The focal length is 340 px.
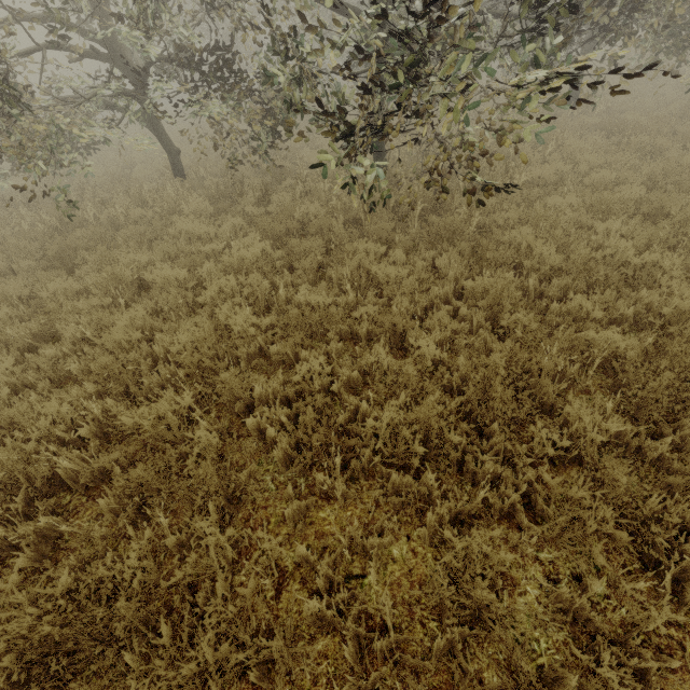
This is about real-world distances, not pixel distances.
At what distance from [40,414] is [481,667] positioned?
15.8ft

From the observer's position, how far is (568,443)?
3.03 meters

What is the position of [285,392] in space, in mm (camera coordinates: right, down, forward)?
(-664, 532, 3828)

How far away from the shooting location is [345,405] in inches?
150

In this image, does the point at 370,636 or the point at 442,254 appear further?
the point at 442,254

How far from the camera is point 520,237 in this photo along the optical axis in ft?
17.6

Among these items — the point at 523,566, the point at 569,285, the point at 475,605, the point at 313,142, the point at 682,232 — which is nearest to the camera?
the point at 475,605

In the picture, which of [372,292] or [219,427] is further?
[372,292]

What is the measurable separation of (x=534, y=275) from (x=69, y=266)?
8884mm

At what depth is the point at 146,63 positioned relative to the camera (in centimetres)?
812

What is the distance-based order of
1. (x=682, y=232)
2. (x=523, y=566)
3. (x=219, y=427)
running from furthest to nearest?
(x=682, y=232), (x=219, y=427), (x=523, y=566)

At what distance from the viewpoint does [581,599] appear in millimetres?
2217

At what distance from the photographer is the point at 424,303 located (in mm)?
4621

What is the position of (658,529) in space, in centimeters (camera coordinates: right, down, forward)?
(206, 122, 227)

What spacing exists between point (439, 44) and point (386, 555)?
6771 mm

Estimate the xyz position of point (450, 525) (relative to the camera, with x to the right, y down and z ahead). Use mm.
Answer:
(811, 1393, 2662)

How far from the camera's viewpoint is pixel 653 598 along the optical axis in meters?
2.40

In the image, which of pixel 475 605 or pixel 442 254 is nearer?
pixel 475 605

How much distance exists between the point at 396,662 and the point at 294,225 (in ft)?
21.8

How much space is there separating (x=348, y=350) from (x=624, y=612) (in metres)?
3.44

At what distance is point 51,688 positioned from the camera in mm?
2275

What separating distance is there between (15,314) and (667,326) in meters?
9.02

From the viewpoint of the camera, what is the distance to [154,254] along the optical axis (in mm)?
6707
